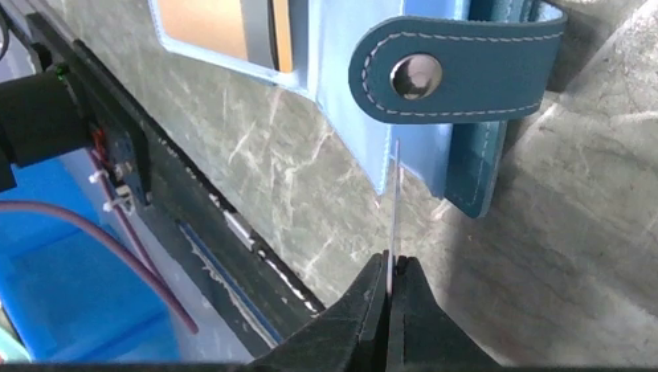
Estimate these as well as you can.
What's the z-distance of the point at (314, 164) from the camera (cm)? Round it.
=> about 24 centimetres
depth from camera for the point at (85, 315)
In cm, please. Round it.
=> about 55 centimetres
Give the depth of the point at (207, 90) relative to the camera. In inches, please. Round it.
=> about 12 inches
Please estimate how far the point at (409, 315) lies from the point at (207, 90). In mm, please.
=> about 225 millimetres
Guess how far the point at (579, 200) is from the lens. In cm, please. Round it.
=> about 13 centimetres
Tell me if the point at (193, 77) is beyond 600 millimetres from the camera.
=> nope
